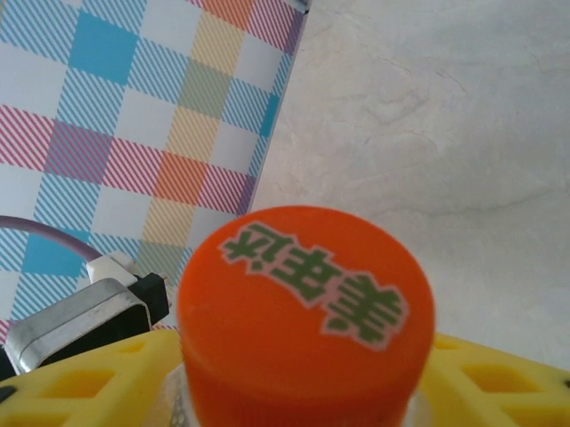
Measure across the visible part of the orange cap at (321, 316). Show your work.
True span: about 4.3 cm
Opposite edges: (178, 316), (433, 316)
Apparent span = 433 - 178 = 255 px
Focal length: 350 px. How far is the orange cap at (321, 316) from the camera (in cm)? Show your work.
Distance = focal length * true span / apparent span = 350 * 4.3 / 255 = 5.9 cm
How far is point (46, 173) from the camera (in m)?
0.56
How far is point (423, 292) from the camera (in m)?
0.06
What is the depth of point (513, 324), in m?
0.25
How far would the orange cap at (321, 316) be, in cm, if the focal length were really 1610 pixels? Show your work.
Distance = focal length * true span / apparent span = 1610 * 4.3 / 255 = 27.1 cm
